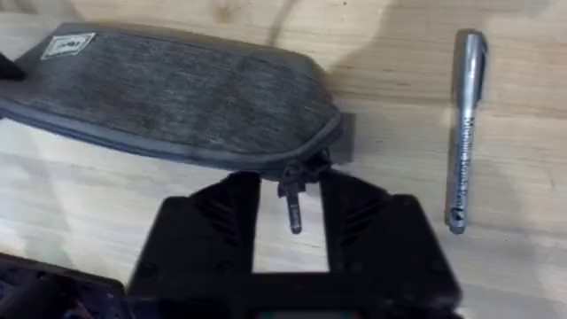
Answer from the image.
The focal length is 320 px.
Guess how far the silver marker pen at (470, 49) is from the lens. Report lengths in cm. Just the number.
19.0
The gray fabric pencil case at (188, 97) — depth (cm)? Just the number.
18.3
